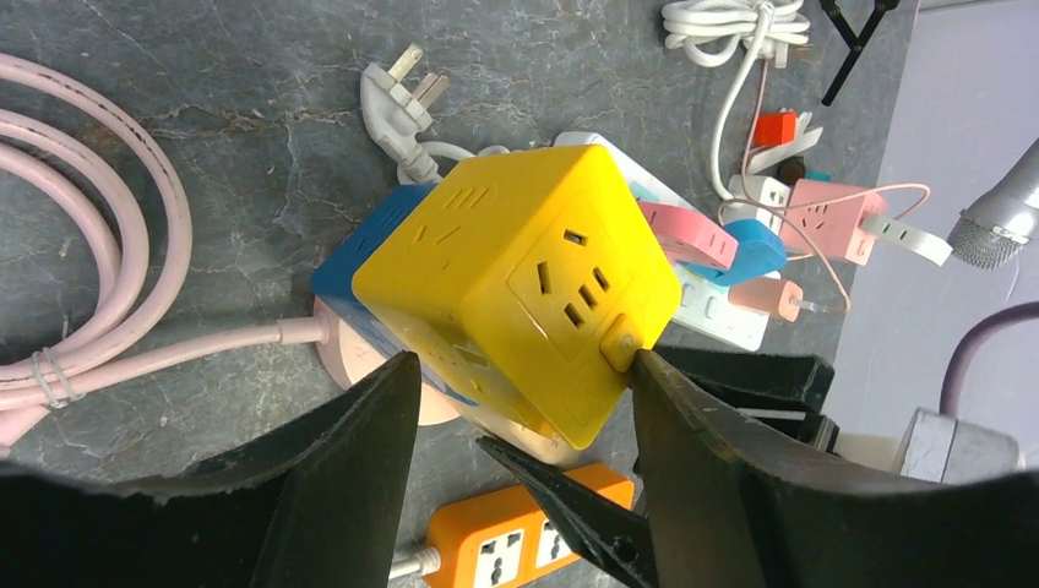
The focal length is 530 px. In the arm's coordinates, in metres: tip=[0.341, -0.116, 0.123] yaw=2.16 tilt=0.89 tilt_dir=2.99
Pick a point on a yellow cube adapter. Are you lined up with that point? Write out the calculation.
Yellow cube adapter: at (517, 281)
Spot straight below the gripper: (520, 361)
Error right in the image ≈ -0.017 m
Error up in the image ≈ 0.031 m
Image right, in the arm's axes = (cos(yaw), sin(yaw)) = (cos(2.16), sin(2.16)) = (-0.556, 0.831)
Image up, in the arm's axes = (-sin(yaw), cos(yaw)) = (-0.831, -0.556)
Move = error right · image right + error up · image up = -0.017 · (-0.556, 0.831) + 0.031 · (-0.831, -0.556) = (-0.016, -0.031) m
Goal = tip + move = (0.341, -0.116) + (-0.016, -0.031) = (0.325, -0.147) m
Length of the move = √((-0.016)² + (-0.031)²) = 0.035 m
Lined up (within 0.02 m)? 0.035 ≥ 0.02, so no
